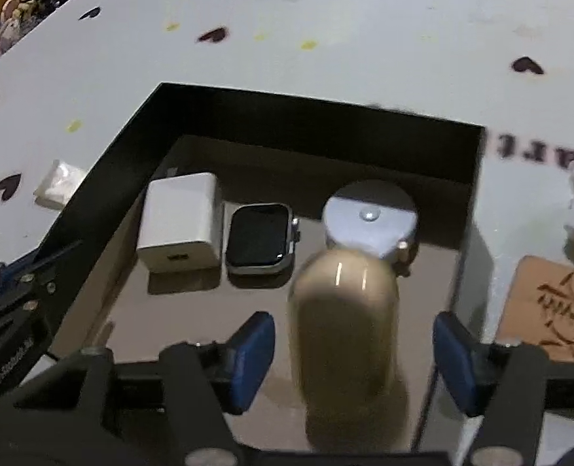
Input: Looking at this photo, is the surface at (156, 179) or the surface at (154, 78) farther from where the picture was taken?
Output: the surface at (154, 78)
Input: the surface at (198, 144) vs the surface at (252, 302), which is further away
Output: the surface at (198, 144)
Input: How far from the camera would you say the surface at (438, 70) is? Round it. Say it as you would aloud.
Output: thirty-five centimetres
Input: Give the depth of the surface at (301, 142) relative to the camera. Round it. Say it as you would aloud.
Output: twenty-eight centimetres
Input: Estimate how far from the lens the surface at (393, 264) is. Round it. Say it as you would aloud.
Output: twenty-five centimetres
